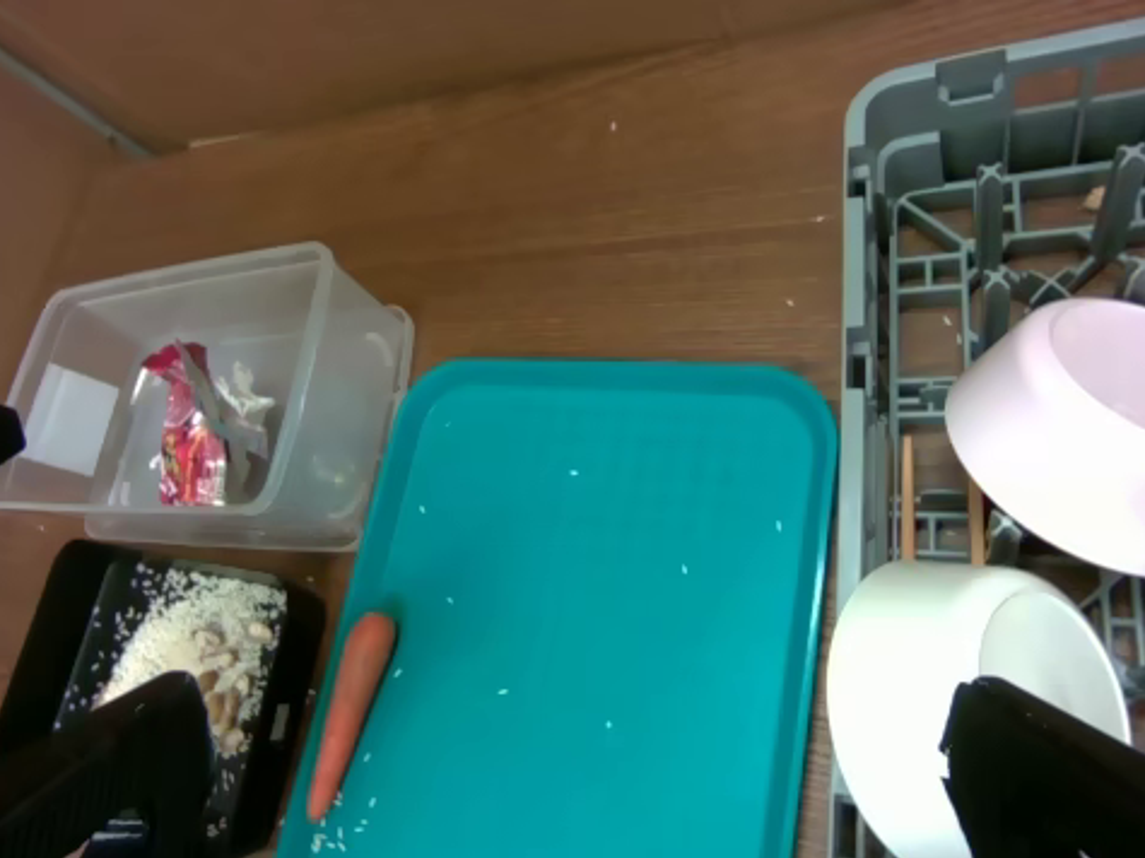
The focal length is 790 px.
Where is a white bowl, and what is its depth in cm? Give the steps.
Pixel: (941, 623)
Endpoints: (844, 777), (1070, 603)
Apparent size = √((1070 - 844)² + (777 - 603)²) = 285 px
Real size ≈ 10.6 cm
Depth = focal length · real size / apparent size = 790 · 10.6 / 285 = 29.4 cm
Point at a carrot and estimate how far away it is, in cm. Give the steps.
Pixel: (370, 642)
Endpoints: (309, 806), (380, 614)
Apparent size = √((380 - 309)² + (806 - 614)²) = 205 px
Real size ≈ 12.5 cm
Depth = focal length · real size / apparent size = 790 · 12.5 / 205 = 48.2 cm
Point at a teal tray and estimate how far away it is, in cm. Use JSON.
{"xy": [594, 557], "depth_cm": 46.8}
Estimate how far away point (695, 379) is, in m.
0.469
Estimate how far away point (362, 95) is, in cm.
70.5
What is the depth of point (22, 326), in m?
0.853
